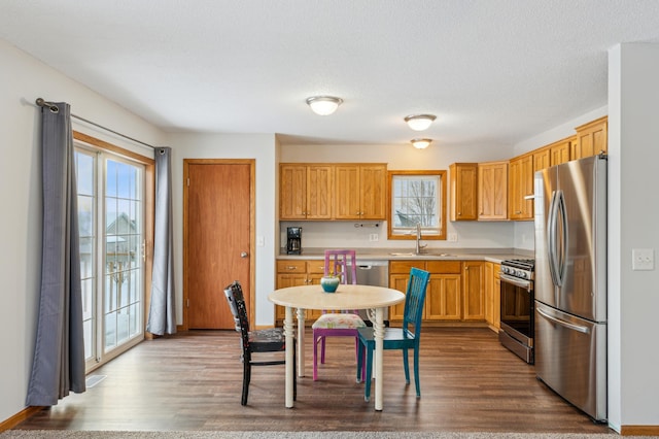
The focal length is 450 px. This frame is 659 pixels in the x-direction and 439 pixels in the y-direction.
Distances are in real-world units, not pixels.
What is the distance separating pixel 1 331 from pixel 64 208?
2.81 feet

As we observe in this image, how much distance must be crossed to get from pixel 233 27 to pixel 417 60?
1.25 metres

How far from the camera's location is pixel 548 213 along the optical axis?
342 cm

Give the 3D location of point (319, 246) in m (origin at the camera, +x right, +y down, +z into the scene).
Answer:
(-0.14, 0.38, 6.27)

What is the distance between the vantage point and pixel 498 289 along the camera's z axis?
520cm

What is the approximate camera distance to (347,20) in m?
2.46

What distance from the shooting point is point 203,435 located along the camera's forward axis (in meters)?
2.75

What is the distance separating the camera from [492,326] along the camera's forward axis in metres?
5.46

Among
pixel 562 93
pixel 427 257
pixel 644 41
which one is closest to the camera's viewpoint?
pixel 644 41

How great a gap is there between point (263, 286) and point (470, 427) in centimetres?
313

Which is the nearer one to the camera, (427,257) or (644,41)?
(644,41)

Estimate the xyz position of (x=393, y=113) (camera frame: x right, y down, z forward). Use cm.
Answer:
(64, -106, 450)

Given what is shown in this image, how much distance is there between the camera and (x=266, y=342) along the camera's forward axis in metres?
3.28

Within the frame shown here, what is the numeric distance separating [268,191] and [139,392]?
8.91 feet

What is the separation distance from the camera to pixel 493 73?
10.9 feet

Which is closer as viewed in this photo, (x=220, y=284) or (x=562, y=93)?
(x=562, y=93)

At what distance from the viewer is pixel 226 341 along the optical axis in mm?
4953

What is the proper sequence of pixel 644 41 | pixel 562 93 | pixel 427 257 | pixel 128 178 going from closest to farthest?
pixel 644 41, pixel 562 93, pixel 128 178, pixel 427 257

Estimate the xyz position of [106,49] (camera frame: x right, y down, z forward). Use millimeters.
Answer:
(-1434, -1090, 2895)

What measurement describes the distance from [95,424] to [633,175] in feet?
12.3

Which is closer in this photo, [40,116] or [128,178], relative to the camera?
[40,116]

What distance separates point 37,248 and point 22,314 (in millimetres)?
441

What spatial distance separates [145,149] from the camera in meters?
4.92
